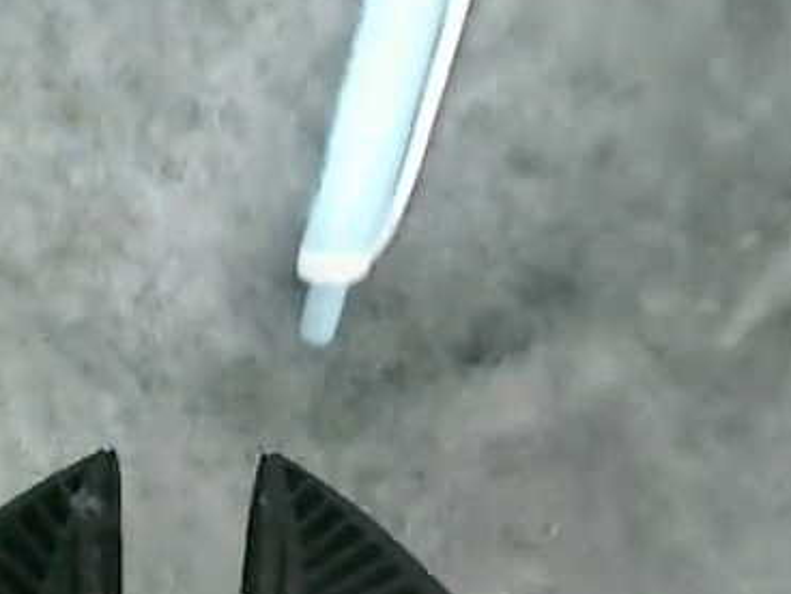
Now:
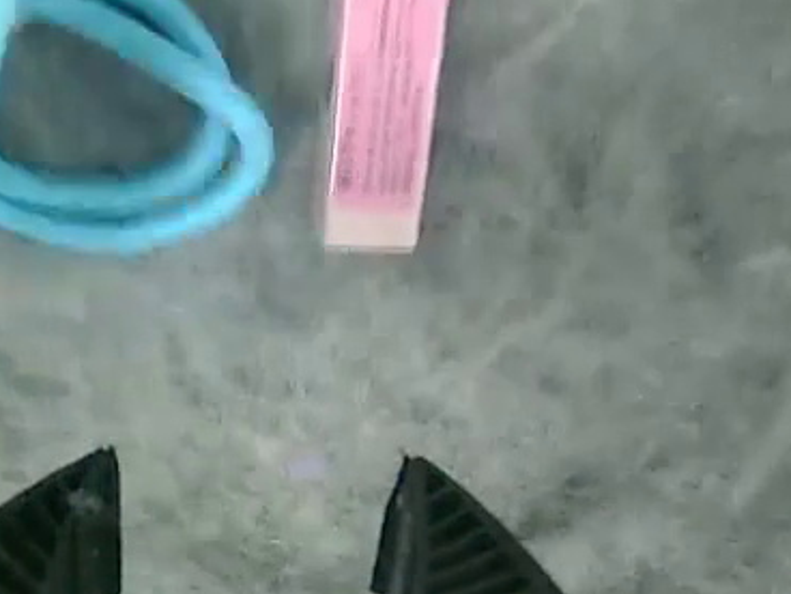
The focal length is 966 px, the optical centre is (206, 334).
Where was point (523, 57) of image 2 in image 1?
out of view
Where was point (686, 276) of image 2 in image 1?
[704, 32]
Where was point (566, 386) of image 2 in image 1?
[537, 157]
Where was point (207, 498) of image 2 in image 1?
[66, 243]
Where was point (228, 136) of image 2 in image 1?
out of view
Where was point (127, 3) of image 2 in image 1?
out of view
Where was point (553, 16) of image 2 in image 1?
out of view
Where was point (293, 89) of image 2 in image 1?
out of view
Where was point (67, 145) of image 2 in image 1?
out of view
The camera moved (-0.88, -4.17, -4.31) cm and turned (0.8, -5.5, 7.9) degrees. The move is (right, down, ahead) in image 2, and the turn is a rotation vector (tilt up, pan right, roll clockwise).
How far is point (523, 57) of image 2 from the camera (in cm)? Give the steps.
Match in image 1: out of view, so can't triangulate
Estimated depth ≈ 16.7 cm
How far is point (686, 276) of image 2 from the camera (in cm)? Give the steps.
Match in image 1: (704, 32)
Lens distortion: small
Without the rotation = (704, 32) rotated by (-0.8, 5.5, -7.9) degrees = (776, -45)
Disparity in y = -45 - 276 = -321 px
Pixels from centre = -45 - 334 = -379 px
Depth = (focal length * move down - pixels from centre * move ahead) / disparity = (966 * (-4.17) - (-379) * (-4.31)) / (-321) = (-4028.22 - 1633.49) / (-321) = -5661.71 / (-321) = 17.6 cm
